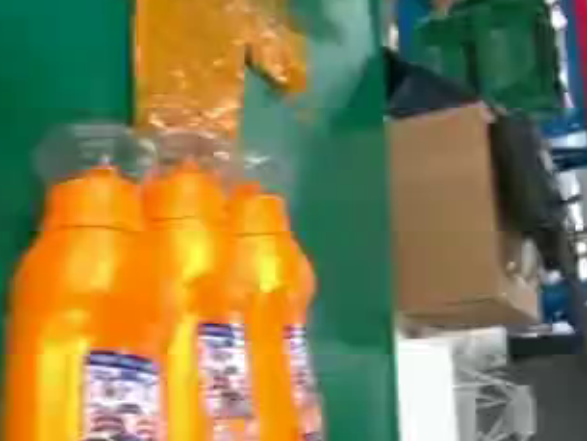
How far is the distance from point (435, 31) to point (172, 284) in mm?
2776

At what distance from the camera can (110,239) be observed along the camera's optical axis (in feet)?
1.240

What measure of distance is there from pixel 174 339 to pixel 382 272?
1.560ft

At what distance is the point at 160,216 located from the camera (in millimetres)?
453

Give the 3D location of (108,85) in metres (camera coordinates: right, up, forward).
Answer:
(-0.108, 0.078, 0.485)

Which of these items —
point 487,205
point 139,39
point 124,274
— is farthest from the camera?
point 487,205

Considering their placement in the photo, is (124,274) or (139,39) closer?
(124,274)

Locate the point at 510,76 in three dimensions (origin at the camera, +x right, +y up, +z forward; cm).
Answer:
(70.4, 46.5, 283.8)

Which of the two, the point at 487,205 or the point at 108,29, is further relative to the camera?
the point at 487,205

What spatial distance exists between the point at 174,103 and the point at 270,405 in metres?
0.202

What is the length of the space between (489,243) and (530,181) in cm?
7.2

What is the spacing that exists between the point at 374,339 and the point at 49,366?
516 millimetres

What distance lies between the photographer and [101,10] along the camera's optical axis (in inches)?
19.46

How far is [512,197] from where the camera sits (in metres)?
0.869

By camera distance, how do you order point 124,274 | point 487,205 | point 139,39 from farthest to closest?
point 487,205 → point 139,39 → point 124,274

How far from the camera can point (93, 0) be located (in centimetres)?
48.8

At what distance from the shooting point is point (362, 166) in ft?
2.887

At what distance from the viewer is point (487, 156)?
0.883 metres

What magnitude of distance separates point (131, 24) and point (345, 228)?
34.7 cm

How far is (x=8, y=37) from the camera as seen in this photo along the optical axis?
413mm

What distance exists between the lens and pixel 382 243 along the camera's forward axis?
887 mm

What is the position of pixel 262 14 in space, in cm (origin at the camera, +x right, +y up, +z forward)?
(-2.7, 16.6, 69.6)
